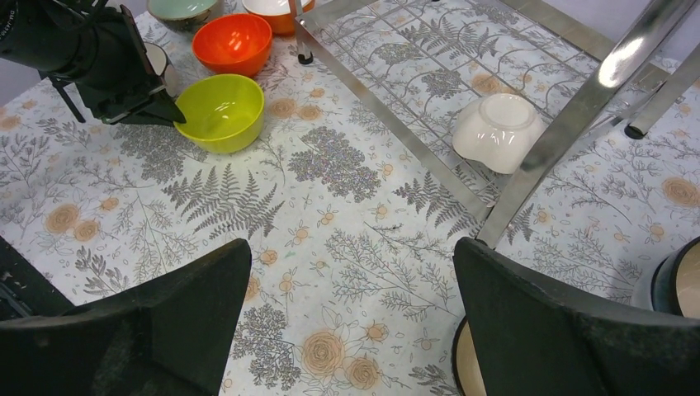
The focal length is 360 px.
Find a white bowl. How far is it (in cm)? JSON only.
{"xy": [502, 125], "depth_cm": 35.0}
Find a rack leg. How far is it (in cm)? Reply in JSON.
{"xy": [678, 82], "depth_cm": 38.9}
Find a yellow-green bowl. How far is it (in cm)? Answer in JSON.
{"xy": [219, 103], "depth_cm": 48.4}
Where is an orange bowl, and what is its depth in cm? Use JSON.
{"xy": [232, 43], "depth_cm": 52.8}
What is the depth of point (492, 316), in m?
0.11
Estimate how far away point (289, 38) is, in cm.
58.0
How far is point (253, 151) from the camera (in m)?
0.46
